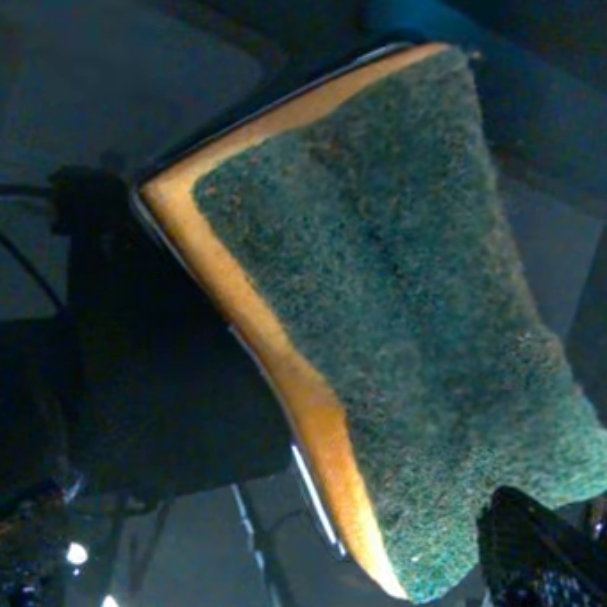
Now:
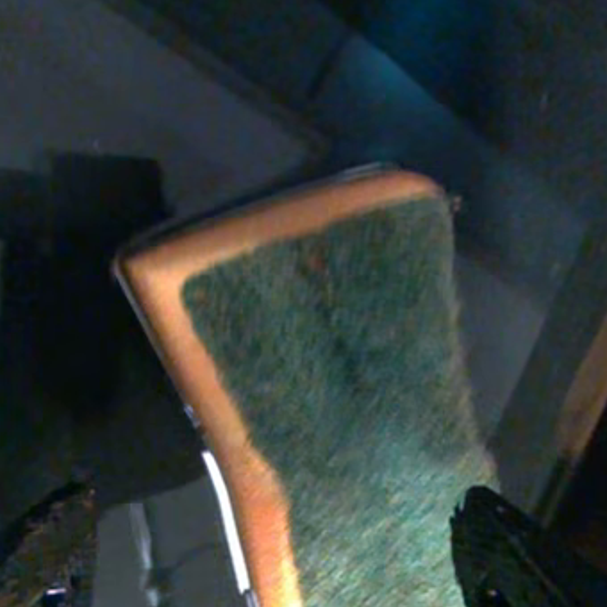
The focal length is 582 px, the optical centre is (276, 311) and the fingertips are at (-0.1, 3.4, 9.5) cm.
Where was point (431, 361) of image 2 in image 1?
[472, 238]
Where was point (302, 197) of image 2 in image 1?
[309, 90]
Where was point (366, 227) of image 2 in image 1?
[379, 102]
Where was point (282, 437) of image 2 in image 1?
[322, 334]
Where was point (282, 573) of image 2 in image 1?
[348, 480]
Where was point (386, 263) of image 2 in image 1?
[407, 135]
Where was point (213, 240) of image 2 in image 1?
[222, 141]
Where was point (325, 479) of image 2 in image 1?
[376, 374]
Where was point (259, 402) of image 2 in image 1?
[292, 298]
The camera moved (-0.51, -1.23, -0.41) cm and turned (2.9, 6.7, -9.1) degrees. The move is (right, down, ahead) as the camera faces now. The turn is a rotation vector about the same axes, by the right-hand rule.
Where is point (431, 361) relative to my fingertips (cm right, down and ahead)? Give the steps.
Match in image 1: (472, 238)
Lens distortion: small
With the camera's turn undone = (472, 238) rotated by (-2.9, -6.7, 9.1) degrees = (405, 295)
Parallax in y = 295 − 361 = -66 px
Pixels from centre = 295 − 311 = -16 px
Depth = (focal length × move down − pixels from centre × move ahead) / parallax = (582 × (-1.23) − (-16) × (-0.41)) / (-66) = (-715.86 − 6.56) / (-66) = -722.42 / (-66) = 10.9 cm
Right of the camera = (x − centre x) × depth / focal length = (431 − 276) × 10.9 / 582 = 2.9 cm
Down from the camera = (y − centre y) × depth / focal length = (361 − 311) × 10.9 / 582 = 0.9 cm
From the fingertips = (right, down, depth) − fingertips = (2.9, 0.9, 10.9) − (-0.1, 3.4, 9.5) = (3.0, -2.5, 1.4) cm
Between the fingers? no
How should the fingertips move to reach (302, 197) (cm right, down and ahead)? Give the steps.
Match in image 1: (309, 90)
Lens distortion: small
With the camera's turn undone = (309, 90) rotated by (-2.9, -6.7, 9.1) degrees = (273, 126)
Parallax in y = 126 − 197 = -71 px
Pixels from centre = 126 − 311 = -185 px
Depth = (focal length × move down − pixels from centre × move ahead) / parallax = (582 × (-1.23) − (-185) × (-0.41)) / (-71) = (-715.86 − 75.85) / (-71) = -791.71 / (-71) = 11.2 cm
Right of the camera = (x − centre x) × depth / focal length = (302 − 276) × 11.2 / 582 = 0.5 cm
Down from the camera = (y − centre y) × depth / focal length = (197 − 311) × 11.2 / 582 = -2.2 cm
From the fingertips = (right, down, depth) − fingertips = (0.5, -2.2, 11.2) − (-0.1, 3.4, 9.5) = (0.6, -5.6, 1.7) cm
Between the fingers? no
